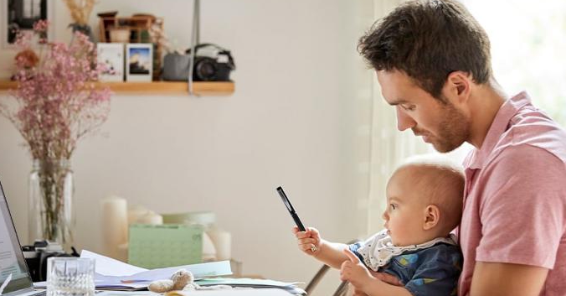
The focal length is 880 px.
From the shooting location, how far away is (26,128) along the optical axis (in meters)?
3.17

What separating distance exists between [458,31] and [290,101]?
6.14 ft

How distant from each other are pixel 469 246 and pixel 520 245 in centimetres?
18

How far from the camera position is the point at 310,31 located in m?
3.72

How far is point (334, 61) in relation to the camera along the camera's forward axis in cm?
372

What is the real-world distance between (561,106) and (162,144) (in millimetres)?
1711

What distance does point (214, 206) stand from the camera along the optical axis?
3.67 metres

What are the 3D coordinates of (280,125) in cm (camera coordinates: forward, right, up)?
(371, -1, 9)

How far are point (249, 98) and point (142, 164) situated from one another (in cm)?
52

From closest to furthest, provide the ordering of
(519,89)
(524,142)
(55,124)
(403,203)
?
1. (524,142)
2. (403,203)
3. (55,124)
4. (519,89)

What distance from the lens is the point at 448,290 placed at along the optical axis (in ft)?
6.12

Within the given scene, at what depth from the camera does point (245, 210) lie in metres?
3.69

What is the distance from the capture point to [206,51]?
3.65 m

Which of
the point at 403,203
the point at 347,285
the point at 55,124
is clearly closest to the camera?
the point at 403,203

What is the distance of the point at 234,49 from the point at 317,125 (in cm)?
47

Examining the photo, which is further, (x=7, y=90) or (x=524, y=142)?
(x=7, y=90)

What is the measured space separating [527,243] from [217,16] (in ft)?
7.52

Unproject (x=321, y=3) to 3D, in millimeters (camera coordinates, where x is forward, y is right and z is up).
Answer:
(3716, 160, 606)

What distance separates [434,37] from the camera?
1.87m

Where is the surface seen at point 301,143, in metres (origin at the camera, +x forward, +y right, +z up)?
(3.72, 0.08, 0.02)

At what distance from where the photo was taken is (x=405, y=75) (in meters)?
1.91

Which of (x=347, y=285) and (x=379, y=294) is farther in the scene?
(x=347, y=285)

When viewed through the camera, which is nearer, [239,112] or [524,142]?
[524,142]
